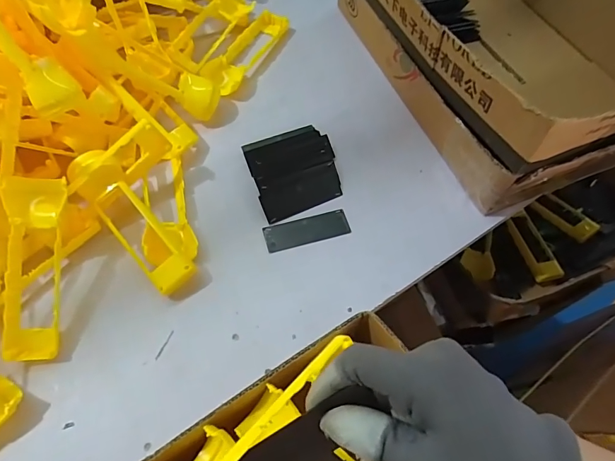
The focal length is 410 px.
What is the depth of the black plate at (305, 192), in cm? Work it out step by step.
Edges: (261, 206), (338, 175)
Physical size ≈ 9.3 cm
Size in the image = √((338 − 261)² + (206 − 175)²) = 83 px
Depth = focal length × physical size / size in the image = 410 × 9.3 / 83 = 45.9 cm
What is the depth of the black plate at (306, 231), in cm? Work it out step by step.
Edges: (265, 241), (347, 220)
Physical size ≈ 9.2 cm
Size in the image = √((347 − 265)² + (241 − 220)²) = 85 px
Depth = focal length × physical size / size in the image = 410 × 9.2 / 85 = 44.4 cm
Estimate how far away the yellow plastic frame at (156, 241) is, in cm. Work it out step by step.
Edges: (83, 153), (188, 280)
Physical size ≈ 16.1 cm
Size in the image = √((188 − 83)² + (280 − 153)²) = 165 px
Depth = focal length × physical size / size in the image = 410 × 16.1 / 165 = 40.0 cm
